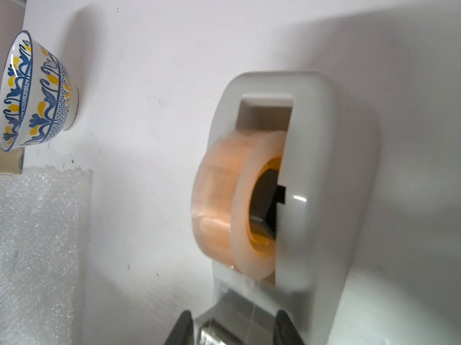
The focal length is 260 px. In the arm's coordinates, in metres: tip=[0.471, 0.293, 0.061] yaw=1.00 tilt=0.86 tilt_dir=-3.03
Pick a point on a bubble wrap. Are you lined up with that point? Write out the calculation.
Bubble wrap: pixel (43, 206)
Spot straight below the gripper: (259, 312)
Error right in the picture ≈ -0.333 m
Error up in the picture ≈ 0.052 m
Picture right, in the arm's axes = (cos(yaw), sin(yaw)) = (cos(1.00), sin(1.00)) = (0.540, 0.841)
Picture up, in the arm's axes = (-sin(yaw), cos(yaw)) = (-0.841, 0.540)
Move = error right × picture right + error up × picture up = -0.333 × (0.540, 0.841) + 0.052 × (-0.841, 0.540) = (-0.224, -0.252) m
New position = tip + move = (0.471, 0.293) + (-0.224, -0.252) = (0.247, 0.041) m
Distance to move = √((-0.224)² + (-0.252)²) = 0.337 m
Lined up (within 0.02 m)? 0.337 ≥ 0.02, so no
